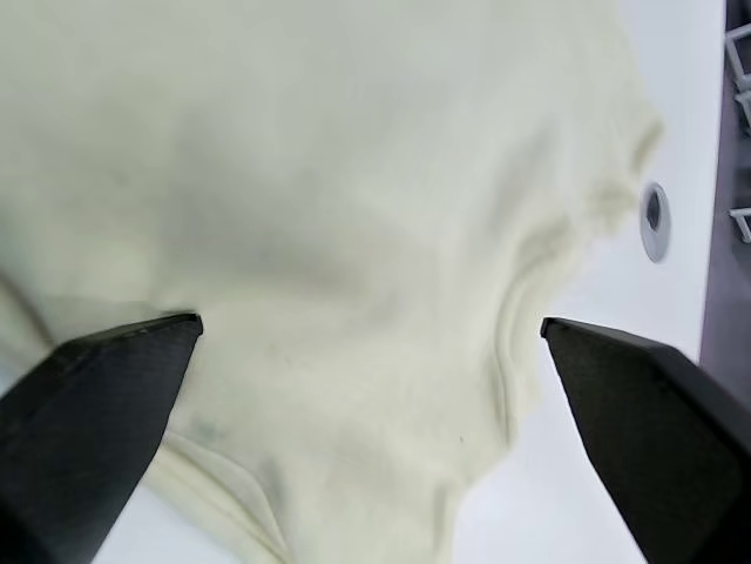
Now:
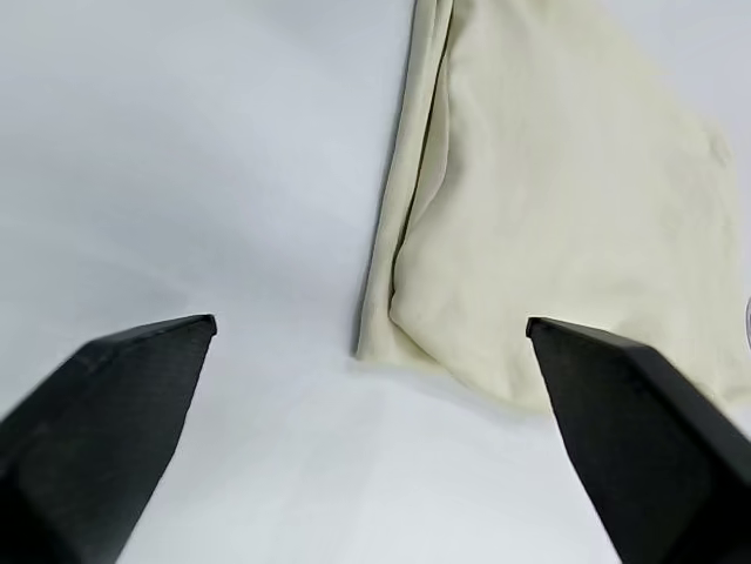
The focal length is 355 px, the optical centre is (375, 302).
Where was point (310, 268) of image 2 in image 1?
out of view
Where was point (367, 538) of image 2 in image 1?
out of view
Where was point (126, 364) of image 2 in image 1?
on the gripper
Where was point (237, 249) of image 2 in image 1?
out of view
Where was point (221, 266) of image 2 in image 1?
out of view
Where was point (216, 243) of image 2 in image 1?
out of view
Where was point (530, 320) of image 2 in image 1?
on the gripper
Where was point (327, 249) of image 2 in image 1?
out of view
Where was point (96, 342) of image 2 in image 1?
on the gripper
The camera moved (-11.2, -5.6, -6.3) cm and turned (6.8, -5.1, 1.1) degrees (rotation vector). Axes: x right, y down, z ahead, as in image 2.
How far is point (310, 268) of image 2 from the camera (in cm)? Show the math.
Match in image 1: out of view, so can't triangulate
Depth by eye ≈ 11.7 cm
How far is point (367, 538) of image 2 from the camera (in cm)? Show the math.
Match in image 1: out of view, so can't triangulate
Depth by eye ≈ 12.4 cm
